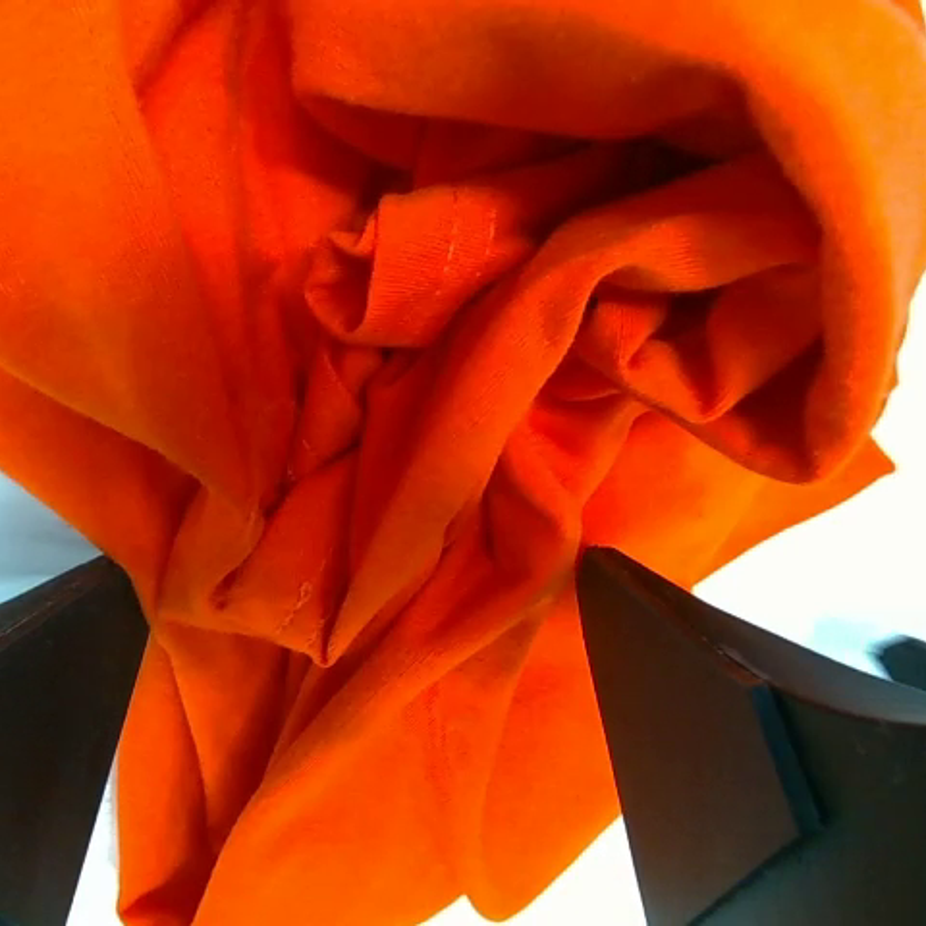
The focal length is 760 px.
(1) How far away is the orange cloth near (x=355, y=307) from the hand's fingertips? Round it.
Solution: 6 cm away.
